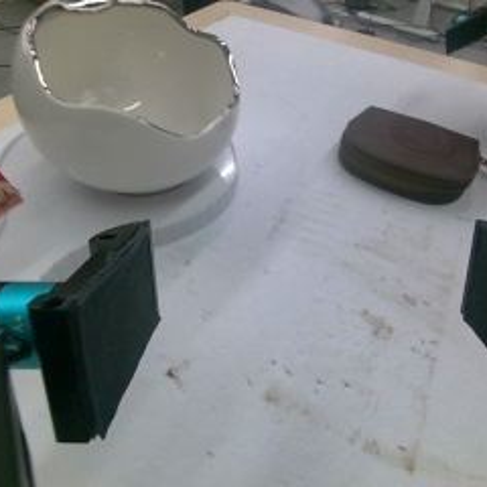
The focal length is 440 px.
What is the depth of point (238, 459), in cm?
19.0
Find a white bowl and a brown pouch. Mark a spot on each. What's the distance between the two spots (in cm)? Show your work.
White bowl: pixel (126, 86), depth ≈ 31.6 cm
Brown pouch: pixel (410, 157), depth ≈ 34.2 cm
Difference in the image plane ≈ 21.8 cm
Depth difference = 34.2 − 31.6 = 2.6 cm
Total distance = √(difference in the image plane² + depth difference²) = √(21.8² + 2.6²) = 22.0 cm
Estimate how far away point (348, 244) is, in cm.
30.6
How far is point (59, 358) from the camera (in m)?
0.068
